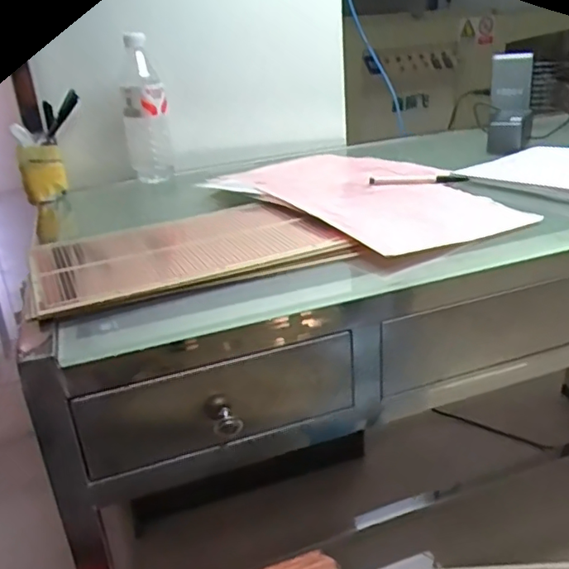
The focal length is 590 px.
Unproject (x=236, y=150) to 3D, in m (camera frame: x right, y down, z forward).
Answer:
(-0.086, -0.236, 1.038)

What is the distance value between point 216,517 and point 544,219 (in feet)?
2.893

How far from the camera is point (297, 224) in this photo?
0.670m

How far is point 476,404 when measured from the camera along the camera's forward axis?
156.1 centimetres

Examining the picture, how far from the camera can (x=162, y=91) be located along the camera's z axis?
89.4cm

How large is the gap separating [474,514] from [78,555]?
682mm

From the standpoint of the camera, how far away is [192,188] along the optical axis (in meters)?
1.045

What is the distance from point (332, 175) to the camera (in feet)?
2.798

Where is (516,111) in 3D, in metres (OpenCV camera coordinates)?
(0.412, -0.308, 1.043)

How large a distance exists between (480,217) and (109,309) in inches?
16.09

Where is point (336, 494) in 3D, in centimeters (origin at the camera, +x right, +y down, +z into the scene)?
(11.1, 44.8, 125.5)

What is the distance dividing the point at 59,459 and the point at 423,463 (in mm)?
957

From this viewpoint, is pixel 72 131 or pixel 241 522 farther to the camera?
pixel 241 522

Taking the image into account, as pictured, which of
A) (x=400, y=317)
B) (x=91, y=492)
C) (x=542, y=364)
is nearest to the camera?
(x=91, y=492)

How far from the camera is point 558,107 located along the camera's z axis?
1029 millimetres

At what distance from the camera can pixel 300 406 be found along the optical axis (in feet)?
2.016

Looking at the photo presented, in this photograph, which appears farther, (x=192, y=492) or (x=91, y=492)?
(x=192, y=492)

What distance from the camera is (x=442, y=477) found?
1257 mm

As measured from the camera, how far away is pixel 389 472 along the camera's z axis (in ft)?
4.160

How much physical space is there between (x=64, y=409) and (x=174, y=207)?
2.080ft

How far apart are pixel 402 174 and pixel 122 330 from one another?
49.8 centimetres

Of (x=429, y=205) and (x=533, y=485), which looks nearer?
(x=429, y=205)

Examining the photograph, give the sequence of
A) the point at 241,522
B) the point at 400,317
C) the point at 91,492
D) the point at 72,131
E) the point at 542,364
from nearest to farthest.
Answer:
the point at 91,492
the point at 400,317
the point at 542,364
the point at 72,131
the point at 241,522
